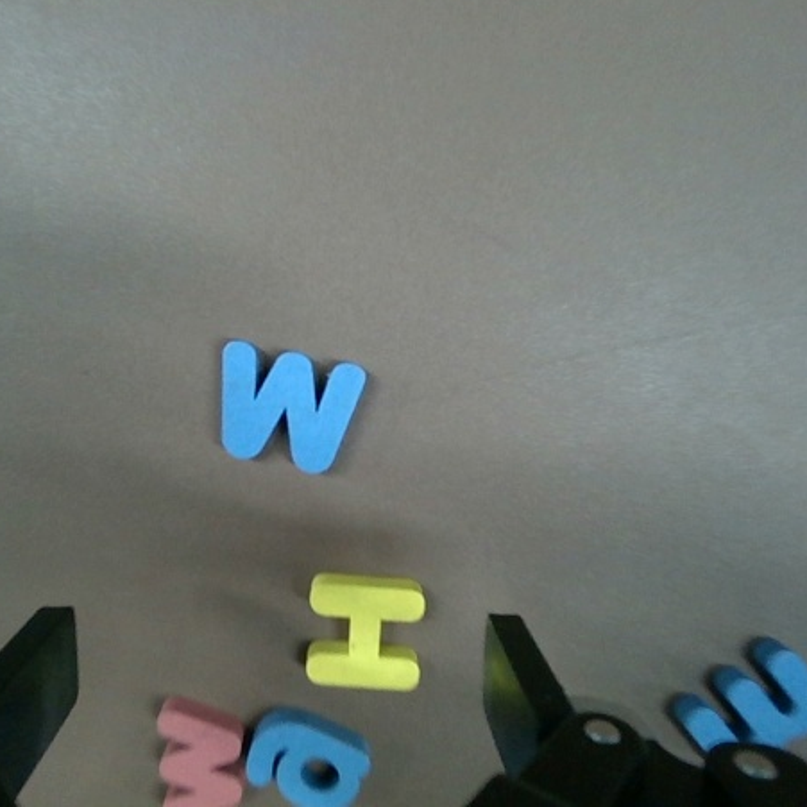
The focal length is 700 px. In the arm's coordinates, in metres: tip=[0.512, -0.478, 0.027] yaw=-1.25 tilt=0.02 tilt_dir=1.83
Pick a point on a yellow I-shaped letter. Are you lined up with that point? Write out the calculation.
Yellow I-shaped letter: at (362, 662)
Going straight down, the gripper lands at: (292, 591)
Offset right in the picture ≈ 0.019 m
Offset up in the picture ≈ -0.018 m
Picture right, in the arm's axes = (cos(yaw), sin(yaw)) = (cos(-1.25), sin(-1.25)) = (0.315, -0.949)
Picture up, in the arm's axes = (-sin(yaw), cos(yaw)) = (0.949, 0.315)
Move = offset right * picture right + offset up * picture up = 0.019 * (0.315, -0.949) + (-0.018) * (0.949, 0.315) = (-0.011, -0.024) m
Goal = tip + move = (0.512, -0.478) + (-0.011, -0.024) = (0.501, -0.502) m
Length of the move = sqrt((-0.011)^2 + (-0.024)^2) = 0.026 m
Lined up (within 0.02 m)? 0.026 >= 0.02, so no
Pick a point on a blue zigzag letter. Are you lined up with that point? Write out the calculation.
Blue zigzag letter: at (251, 414)
Going straight down, the gripper lands at: (292, 591)
Offset right in the picture ≈ -0.010 m
Offset up in the picture ≈ 0.053 m
Picture right, in the arm's axes = (cos(yaw), sin(yaw)) = (cos(-1.25), sin(-1.25)) = (0.315, -0.949)
Picture up, in the arm's axes = (-sin(yaw), cos(yaw)) = (0.949, 0.315)
Move = offset right * picture right + offset up * picture up = -0.010 * (0.315, -0.949) + 0.053 * (0.949, 0.315) = (0.047, 0.026) m
Goal = tip + move = (0.512, -0.478) + (0.047, 0.026) = (0.559, -0.452) m
Length of the move = sqrt(0.047^2 + 0.026^2) = 0.054 m
Lined up (within 0.02 m)? 0.054 >= 0.02, so no
